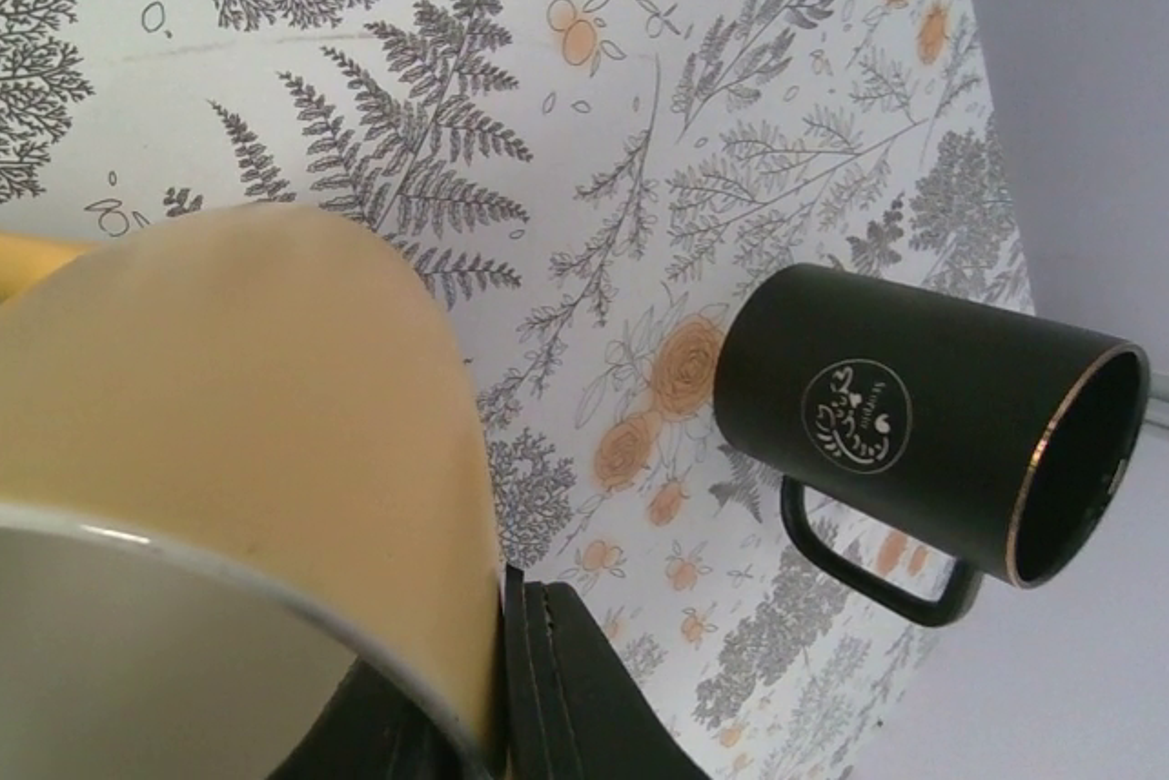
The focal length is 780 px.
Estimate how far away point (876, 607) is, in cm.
45.6
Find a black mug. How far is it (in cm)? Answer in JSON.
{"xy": [944, 407], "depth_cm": 23.5}
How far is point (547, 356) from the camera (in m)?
0.26
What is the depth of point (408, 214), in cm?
21.4
